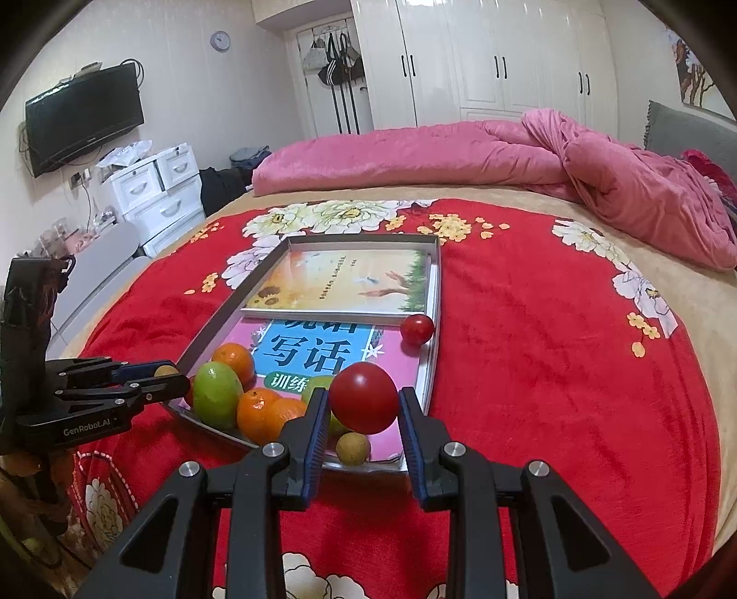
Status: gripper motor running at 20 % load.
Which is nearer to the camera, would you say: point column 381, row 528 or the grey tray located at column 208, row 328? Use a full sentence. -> Depth-wise, of point column 381, row 528 and the grey tray located at column 208, row 328, the nearer is point column 381, row 528.
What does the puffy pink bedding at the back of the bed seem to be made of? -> It seems to be made of soft fabric.
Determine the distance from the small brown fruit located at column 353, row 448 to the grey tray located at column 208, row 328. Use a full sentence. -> The vector from the small brown fruit located at column 353, row 448 to the grey tray located at column 208, row 328 has a length of 20.3 cm.
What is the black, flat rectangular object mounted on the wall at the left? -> A television
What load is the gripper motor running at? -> 20 %
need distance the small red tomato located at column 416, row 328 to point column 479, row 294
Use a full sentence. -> The Euclidean distance from the small red tomato located at column 416, row 328 to point column 479, row 294 measures 9.9 cm.
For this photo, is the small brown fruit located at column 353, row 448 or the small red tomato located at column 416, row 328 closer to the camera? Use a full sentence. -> Measured from the camera, the closer of the small brown fruit located at column 353, row 448 and the small red tomato located at column 416, row 328 is the small brown fruit.
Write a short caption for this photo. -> Grippers handling fruit in a bedroom
